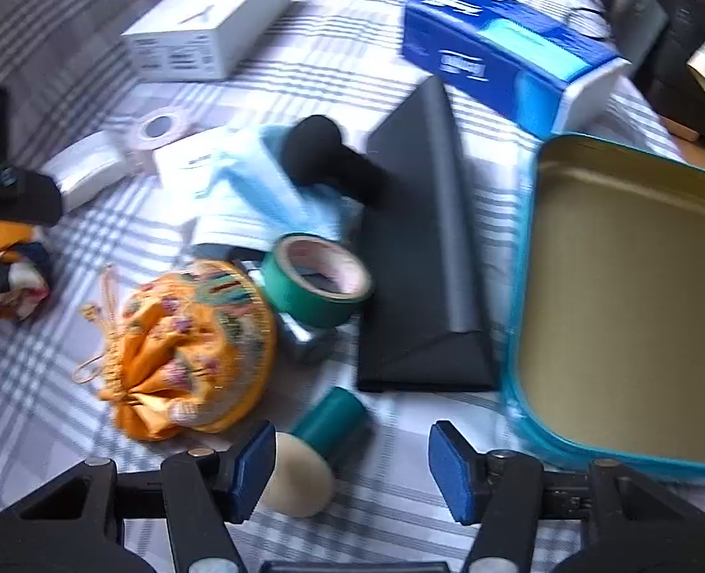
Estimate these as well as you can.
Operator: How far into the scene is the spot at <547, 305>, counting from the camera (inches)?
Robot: 9.3 in.
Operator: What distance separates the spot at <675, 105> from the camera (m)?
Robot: 0.870 m.
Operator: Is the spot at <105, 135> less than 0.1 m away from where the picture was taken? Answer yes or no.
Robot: No.
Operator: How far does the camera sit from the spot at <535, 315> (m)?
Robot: 0.234 m.
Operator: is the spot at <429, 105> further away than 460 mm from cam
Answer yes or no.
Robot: No.
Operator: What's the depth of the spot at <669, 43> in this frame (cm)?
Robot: 76.1 cm.
